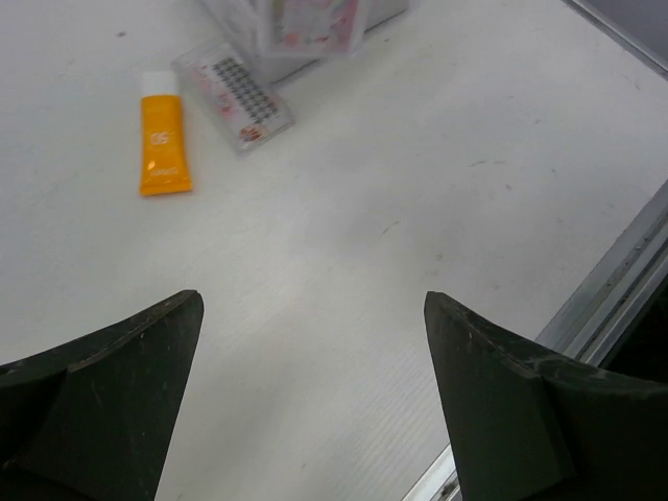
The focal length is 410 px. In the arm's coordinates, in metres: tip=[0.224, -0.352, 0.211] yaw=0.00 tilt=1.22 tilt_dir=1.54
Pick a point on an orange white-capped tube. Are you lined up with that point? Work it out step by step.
Orange white-capped tube: pixel (165, 174)
Where the gripper would land if lowered vertically: (298, 352)
Gap right in the image ~ -0.119 m
Gap up in the image ~ 0.146 m
Image right, in the arm's axes = (cos(yaw), sin(yaw)) = (cos(0.00), sin(0.00)) = (1.000, 0.000)
Image up, in the arm's axes = (-sin(yaw), cos(yaw)) = (0.000, 1.000)
Move = gap right * image right + gap up * image up = -0.119 * (1.000, 0.000) + 0.146 * (0.000, 1.000) = (-0.119, 0.146) m
Target = tip + move = (0.224, -0.352) + (-0.119, 0.146) = (0.105, -0.206) m
Distance to move = sqrt((-0.119)**2 + 0.146**2) = 0.188 m
Lined up (within 0.02 m)? 0.188 >= 0.02, so no
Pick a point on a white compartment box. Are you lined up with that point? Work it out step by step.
White compartment box: pixel (242, 25)
Where the gripper would land if lowered vertically: (298, 352)
Gap right in the image ~ -0.058 m
Gap up in the image ~ 0.276 m
Image right, in the arm's axes = (cos(yaw), sin(yaw)) = (cos(0.00), sin(0.00)) = (1.000, 0.000)
Image up, in the arm's axes = (-sin(yaw), cos(yaw)) = (0.000, 1.000)
Move = gap right * image right + gap up * image up = -0.058 * (1.000, 0.000) + 0.276 * (0.000, 1.000) = (-0.058, 0.276) m
Target = tip + move = (0.224, -0.352) + (-0.058, 0.276) = (0.166, -0.076) m
Distance to move = sqrt((-0.058)**2 + 0.276**2) = 0.282 m
Lined up (within 0.02 m)? 0.282 >= 0.02, so no
